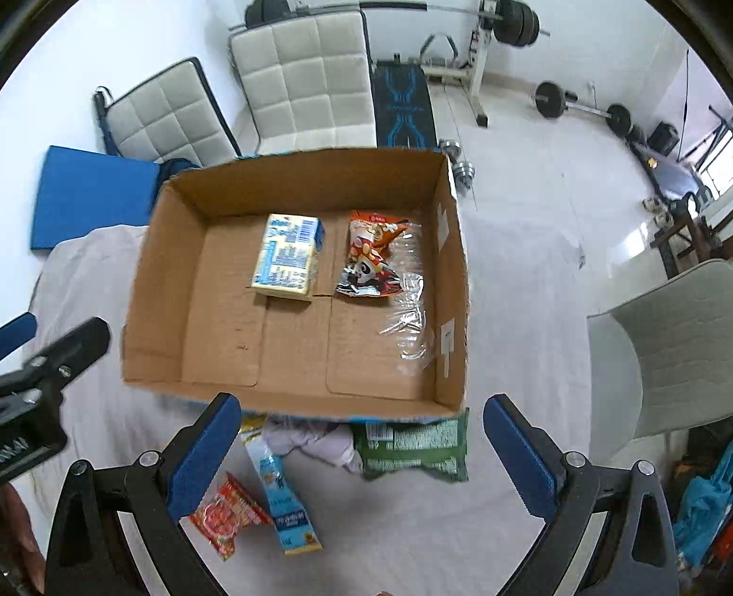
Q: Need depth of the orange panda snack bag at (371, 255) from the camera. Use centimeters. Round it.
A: approx. 30 cm
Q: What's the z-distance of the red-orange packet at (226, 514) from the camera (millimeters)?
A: approx. 243 mm
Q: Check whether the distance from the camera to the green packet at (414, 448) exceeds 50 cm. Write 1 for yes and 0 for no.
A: 0
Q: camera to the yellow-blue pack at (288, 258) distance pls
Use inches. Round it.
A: approx. 12 in
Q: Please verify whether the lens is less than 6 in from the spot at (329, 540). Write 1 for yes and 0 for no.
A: 0
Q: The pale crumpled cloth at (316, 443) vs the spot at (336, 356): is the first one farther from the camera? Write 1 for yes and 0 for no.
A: 0
